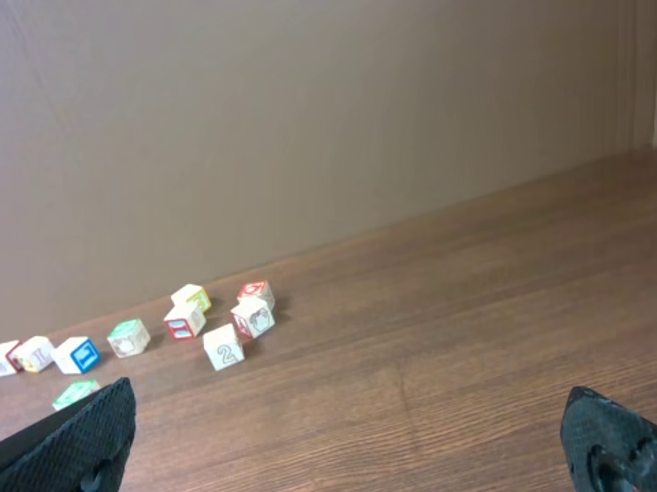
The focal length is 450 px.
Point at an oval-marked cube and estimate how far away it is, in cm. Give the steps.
Position in the image: (77, 354)
Edge pixels: (59, 368), (92, 344)
Apparent size = sqrt((92 - 59)^2 + (368 - 344)^2) = 41 px
True size ≈ 4.4 cm
Distance from the camera = focal length * true size / apparent size = 450 * 4.4 / 41 = 48.3 cm
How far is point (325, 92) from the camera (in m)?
0.554
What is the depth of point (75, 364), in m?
0.495
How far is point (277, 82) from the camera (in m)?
0.540
